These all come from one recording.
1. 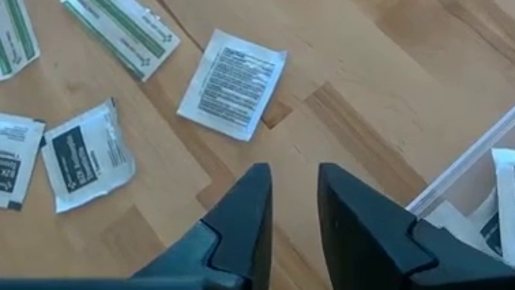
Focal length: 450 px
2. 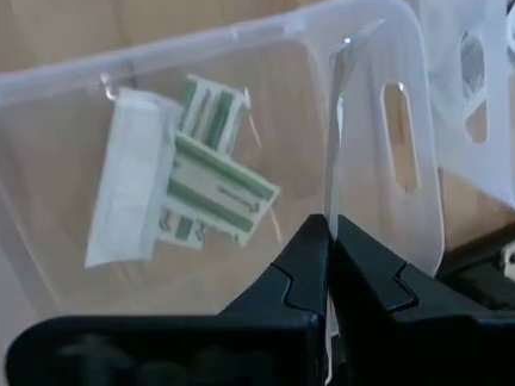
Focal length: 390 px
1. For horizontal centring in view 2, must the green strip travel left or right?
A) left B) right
B) right
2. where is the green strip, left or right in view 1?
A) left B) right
A) left
